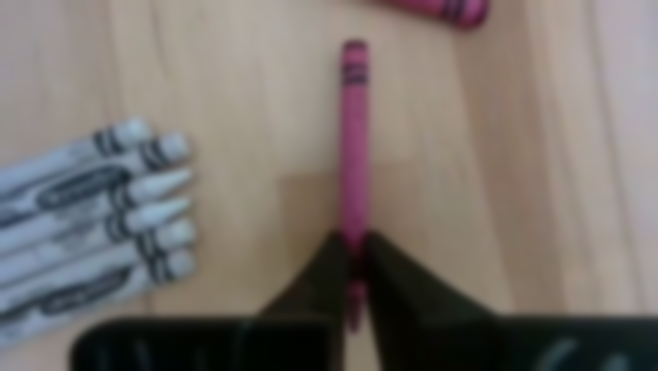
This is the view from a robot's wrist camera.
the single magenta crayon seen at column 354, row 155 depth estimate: 3.8 in
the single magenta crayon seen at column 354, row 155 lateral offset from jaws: left 0.1 in
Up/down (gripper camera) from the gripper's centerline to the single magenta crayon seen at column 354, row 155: up
